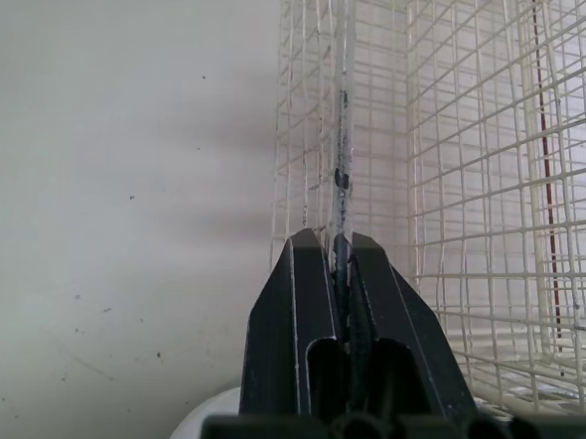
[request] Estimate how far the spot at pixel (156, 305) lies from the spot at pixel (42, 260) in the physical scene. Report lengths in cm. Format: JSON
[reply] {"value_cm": 4.3}
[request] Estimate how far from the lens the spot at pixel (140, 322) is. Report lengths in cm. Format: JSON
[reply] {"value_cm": 14.2}
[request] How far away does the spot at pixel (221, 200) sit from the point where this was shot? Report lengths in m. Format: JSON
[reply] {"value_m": 0.157}
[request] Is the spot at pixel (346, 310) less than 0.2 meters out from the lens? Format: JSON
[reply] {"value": true}
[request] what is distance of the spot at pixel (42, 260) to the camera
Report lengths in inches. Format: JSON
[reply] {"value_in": 5.3}
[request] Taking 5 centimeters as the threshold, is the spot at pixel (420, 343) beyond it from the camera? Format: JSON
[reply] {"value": true}
